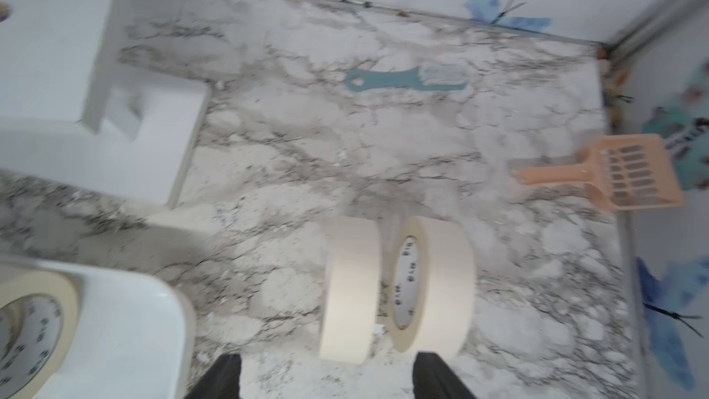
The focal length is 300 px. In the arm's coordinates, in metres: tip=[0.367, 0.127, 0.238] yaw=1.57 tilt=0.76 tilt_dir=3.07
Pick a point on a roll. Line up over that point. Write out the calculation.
Roll: at (351, 280)
Spot straight below the gripper: (310, 325)
Error right in the picture ~ 0.025 m
Error up in the picture ~ 0.037 m
Picture right, in the arm's axes = (cos(yaw), sin(yaw)) = (cos(1.57), sin(1.57)) = (0.001, 1.000)
Picture up, in the arm's axes = (-sin(yaw), cos(yaw)) = (-1.000, 0.001)
Move = error right * picture right + error up * picture up = 0.025 * (0.001, 1.000) + 0.037 * (-1.000, 0.001) = (-0.037, 0.025) m
New position = tip + move = (0.367, 0.127) + (-0.037, 0.025) = (0.330, 0.152) m
Distance to move = sqrt((-0.037)**2 + 0.025**2) = 0.045 m
Lined up already (within 0.02 m)? 0.045 >= 0.02, so no
